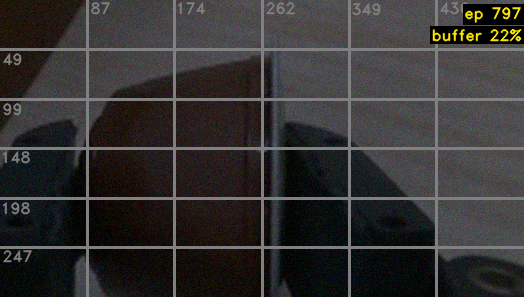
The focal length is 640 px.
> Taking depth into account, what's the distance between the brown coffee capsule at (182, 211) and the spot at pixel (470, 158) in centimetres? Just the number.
8.5
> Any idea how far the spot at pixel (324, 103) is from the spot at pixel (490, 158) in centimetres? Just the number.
3.7
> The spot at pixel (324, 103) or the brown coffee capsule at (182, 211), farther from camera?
spot at pixel (324, 103)
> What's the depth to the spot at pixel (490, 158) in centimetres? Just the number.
15.0
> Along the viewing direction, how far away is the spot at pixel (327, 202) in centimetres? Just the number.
8.3
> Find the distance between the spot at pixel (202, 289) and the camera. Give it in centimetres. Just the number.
8.6
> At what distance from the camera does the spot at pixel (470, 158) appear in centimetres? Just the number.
15.0
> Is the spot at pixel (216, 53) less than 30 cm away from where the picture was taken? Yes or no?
yes
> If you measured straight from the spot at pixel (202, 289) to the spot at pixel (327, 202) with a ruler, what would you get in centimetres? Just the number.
2.0
